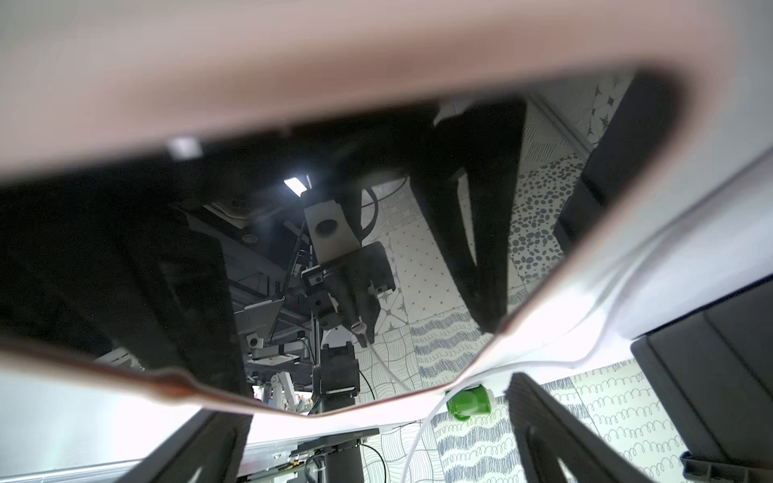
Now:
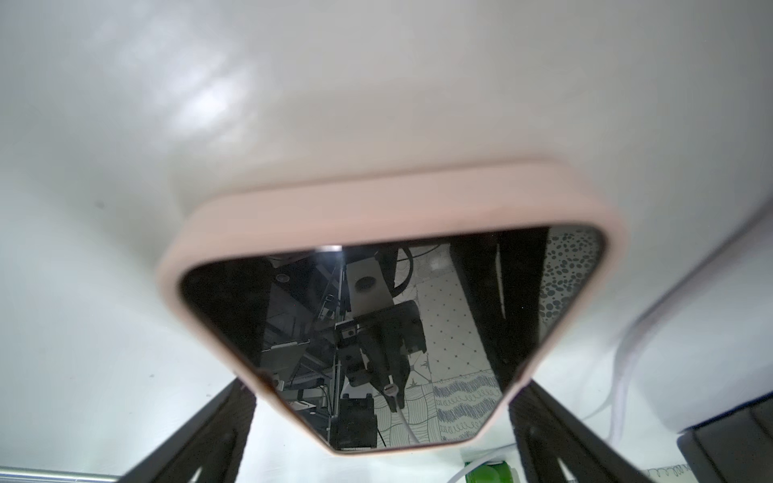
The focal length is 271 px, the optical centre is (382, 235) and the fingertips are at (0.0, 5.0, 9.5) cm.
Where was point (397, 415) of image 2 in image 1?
[373, 355]
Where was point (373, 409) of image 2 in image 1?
[353, 354]
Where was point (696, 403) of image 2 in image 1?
[662, 312]
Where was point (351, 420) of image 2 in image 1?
[333, 367]
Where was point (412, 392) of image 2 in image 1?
[390, 335]
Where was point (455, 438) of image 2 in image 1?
[434, 376]
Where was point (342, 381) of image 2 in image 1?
[321, 332]
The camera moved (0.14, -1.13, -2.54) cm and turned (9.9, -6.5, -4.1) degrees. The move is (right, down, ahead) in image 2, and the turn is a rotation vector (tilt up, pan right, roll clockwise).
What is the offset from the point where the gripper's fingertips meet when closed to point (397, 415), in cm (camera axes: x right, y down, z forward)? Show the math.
In image 1: (373, 355)
Lens distortion: small, but non-square pixels can throw off triangulation
Depth by eye ≈ 10.8 cm
Right of the camera ≈ 0.6 cm
Down from the camera ≈ 6.8 cm
From the fingertips = (right, down, depth) − fingertips = (0.6, 6.8, 10.8) − (0.0, 5.0, 9.5) = (0.6, 1.8, 1.3) cm
If I closed now, would that point be between the fingertips? no
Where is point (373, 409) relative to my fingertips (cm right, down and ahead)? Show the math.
In image 1: (353, 354)
Lens distortion: small, but non-square pixels can throw off triangulation
Depth by eye ≈ 10.2 cm
Right of the camera ≈ -0.4 cm
Down from the camera ≈ 6.2 cm
From the fingertips = (right, down, depth) − fingertips = (-0.4, 6.2, 10.2) − (0.0, 5.0, 9.5) = (-0.4, 1.2, 0.7) cm
If I closed now, would that point be between the fingertips? maybe
